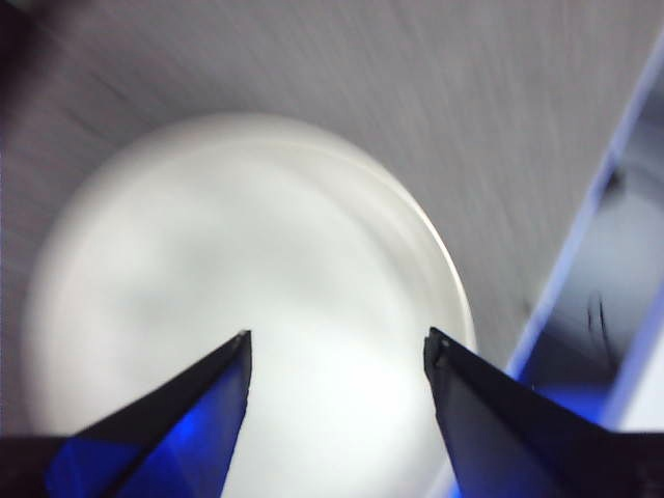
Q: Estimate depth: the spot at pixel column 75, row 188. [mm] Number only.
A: 259
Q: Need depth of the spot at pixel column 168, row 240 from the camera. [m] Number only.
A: 0.244
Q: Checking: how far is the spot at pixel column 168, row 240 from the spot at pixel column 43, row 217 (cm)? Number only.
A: 7.6
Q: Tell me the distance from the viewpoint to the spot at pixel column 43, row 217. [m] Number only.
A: 0.259
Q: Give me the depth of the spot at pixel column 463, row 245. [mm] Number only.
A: 235
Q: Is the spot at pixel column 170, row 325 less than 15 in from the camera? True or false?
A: True
